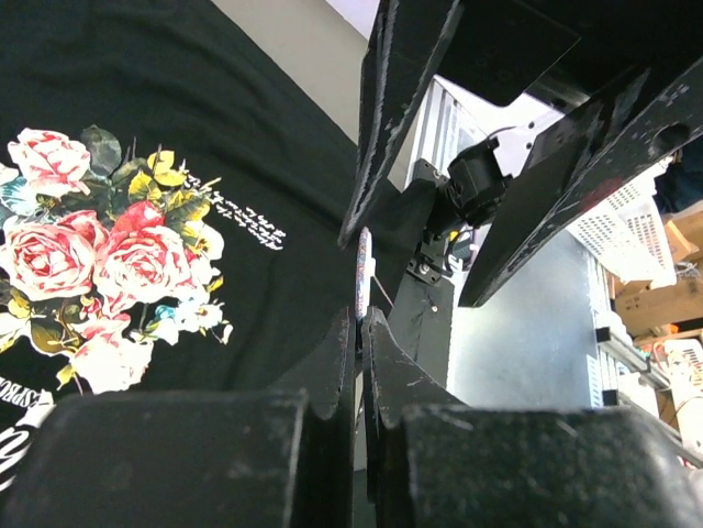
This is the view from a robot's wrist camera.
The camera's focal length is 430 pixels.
> which is nearer, the surface at column 535, row 55 or the surface at column 215, row 143
Use a full sentence.
Measured from the camera, the closer of the surface at column 535, row 55 and the surface at column 215, row 143 is the surface at column 535, row 55.
> Give the depth of the surface at column 626, row 372 relative to the camera. Use a full sentence.
The estimated depth of the surface at column 626, row 372 from the camera is 84.8 cm.
> How far does the surface at column 626, row 372 sit from the surface at column 215, row 143? Use a full sentence.
The surface at column 215, row 143 and the surface at column 626, row 372 are 86.7 cm apart.
> I want to know how far the surface at column 268, row 145 is from the camera. Use a full sentence.
Looking through the camera, the surface at column 268, row 145 is about 46.6 cm away.
> Depth difference? the surface at column 664, row 200 vs. the surface at column 147, row 180. Use a full sentence.
The difference in camera distance, the surface at column 664, row 200 minus the surface at column 147, row 180, is 112.7 cm.
> I want to know how far the surface at column 244, row 319 is from the camera. Use a full sentence.
The surface at column 244, row 319 has a depth from the camera of 38.3 cm.
